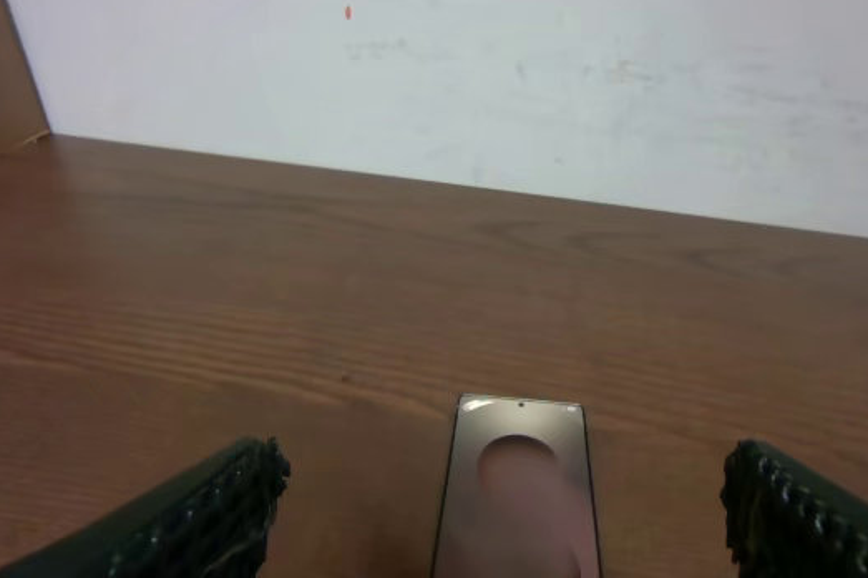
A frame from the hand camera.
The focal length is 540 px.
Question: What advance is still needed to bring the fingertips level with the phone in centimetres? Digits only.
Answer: 11.7

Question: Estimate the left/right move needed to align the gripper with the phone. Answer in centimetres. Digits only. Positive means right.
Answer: 0.7

